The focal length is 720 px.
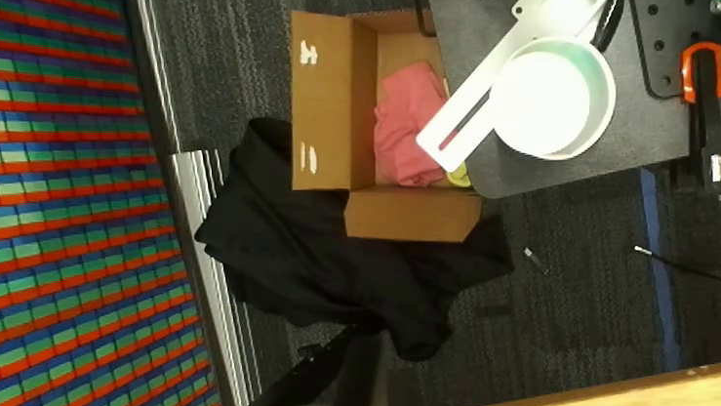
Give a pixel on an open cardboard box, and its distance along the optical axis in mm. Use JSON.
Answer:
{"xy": [329, 101], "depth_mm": 1227}

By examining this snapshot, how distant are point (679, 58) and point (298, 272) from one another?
0.954 metres

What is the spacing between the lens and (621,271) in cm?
132.3

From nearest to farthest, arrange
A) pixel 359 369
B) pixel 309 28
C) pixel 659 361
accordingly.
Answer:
pixel 359 369, pixel 309 28, pixel 659 361

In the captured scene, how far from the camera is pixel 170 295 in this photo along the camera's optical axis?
4.376ft

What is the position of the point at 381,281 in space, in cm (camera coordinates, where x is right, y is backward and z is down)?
(4.1, -132.0, 14.6)

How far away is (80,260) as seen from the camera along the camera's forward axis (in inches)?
44.33

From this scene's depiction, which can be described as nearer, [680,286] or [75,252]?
[75,252]

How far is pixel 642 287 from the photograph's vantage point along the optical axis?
1.313 metres

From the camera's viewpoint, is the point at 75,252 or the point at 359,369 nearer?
the point at 359,369

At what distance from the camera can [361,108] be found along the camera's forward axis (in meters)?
1.268

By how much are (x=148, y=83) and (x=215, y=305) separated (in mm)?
440

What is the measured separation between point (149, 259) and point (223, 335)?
24.7 cm

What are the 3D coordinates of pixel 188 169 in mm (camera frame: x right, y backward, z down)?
(-329, -1453, -62)

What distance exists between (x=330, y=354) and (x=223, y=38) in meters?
0.716

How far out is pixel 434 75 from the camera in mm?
1310

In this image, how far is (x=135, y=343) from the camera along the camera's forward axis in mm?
1212

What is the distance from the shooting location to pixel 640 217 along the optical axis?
1.309 m
